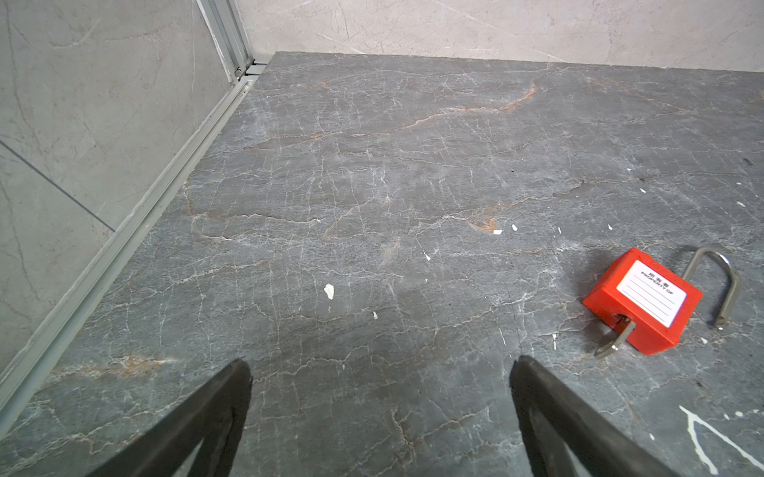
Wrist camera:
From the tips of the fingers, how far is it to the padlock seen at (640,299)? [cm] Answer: roughly 15.8 cm
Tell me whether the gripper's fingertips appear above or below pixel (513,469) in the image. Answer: above
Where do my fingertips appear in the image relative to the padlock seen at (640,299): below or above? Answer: below
